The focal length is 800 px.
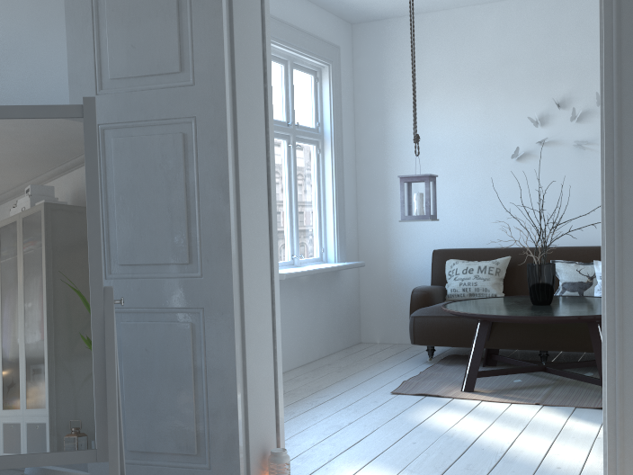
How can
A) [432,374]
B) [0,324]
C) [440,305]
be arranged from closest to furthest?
[0,324] → [432,374] → [440,305]

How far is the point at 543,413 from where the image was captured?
4348mm

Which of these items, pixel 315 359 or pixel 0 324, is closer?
pixel 0 324

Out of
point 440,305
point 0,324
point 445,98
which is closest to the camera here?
point 0,324

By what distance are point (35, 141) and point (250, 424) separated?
1.33 meters

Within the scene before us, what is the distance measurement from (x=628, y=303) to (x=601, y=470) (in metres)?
1.23

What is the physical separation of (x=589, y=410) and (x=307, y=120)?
319cm

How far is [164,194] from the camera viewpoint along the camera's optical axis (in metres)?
3.03

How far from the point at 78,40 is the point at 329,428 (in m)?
2.27

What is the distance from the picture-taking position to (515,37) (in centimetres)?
652

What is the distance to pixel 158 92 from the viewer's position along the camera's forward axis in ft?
9.94

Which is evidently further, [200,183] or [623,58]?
[200,183]

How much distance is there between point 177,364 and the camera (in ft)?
9.97

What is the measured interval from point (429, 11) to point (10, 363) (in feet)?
17.3

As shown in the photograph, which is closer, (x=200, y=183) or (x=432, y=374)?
(x=200, y=183)

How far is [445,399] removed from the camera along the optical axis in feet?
15.6

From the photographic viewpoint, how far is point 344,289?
6.84 metres

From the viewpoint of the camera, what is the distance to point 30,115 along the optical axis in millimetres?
2471

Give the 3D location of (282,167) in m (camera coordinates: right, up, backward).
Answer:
(-0.26, 0.52, -6.02)

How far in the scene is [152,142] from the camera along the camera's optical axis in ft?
9.98

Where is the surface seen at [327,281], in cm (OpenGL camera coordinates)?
(9, -36, -652)

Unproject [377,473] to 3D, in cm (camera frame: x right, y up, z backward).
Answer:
(26, -101, -337)

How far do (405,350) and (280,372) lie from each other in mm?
3479
